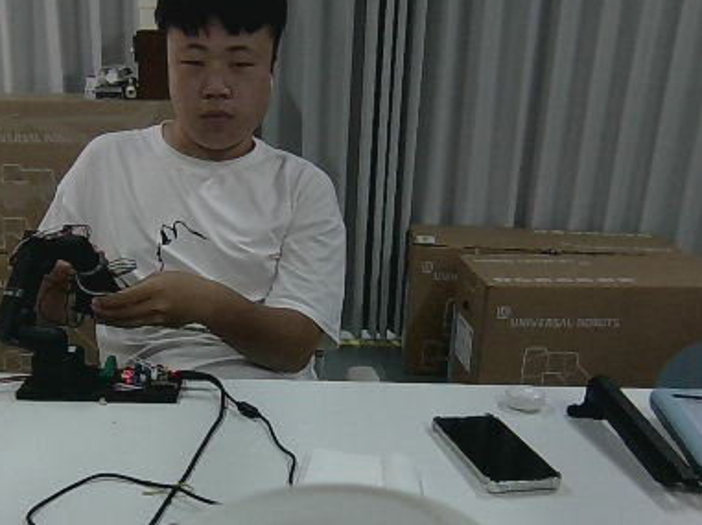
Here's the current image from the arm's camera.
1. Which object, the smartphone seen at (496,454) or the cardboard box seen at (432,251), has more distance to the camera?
cardboard box
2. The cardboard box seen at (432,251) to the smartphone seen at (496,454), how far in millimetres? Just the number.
2139
